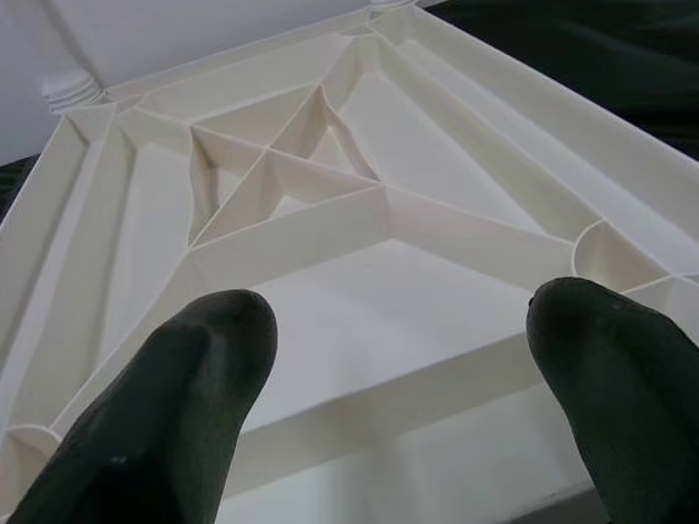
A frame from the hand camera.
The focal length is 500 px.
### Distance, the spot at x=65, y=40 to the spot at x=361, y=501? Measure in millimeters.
approx. 451 millimeters

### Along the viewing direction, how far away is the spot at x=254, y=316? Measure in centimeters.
approx. 9.4 centimeters

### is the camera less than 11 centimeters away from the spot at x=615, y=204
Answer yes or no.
no

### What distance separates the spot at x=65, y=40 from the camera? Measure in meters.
approx. 0.428 meters

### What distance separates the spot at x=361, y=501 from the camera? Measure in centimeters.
approx. 15.6 centimeters

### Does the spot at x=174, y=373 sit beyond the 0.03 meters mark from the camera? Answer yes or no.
yes

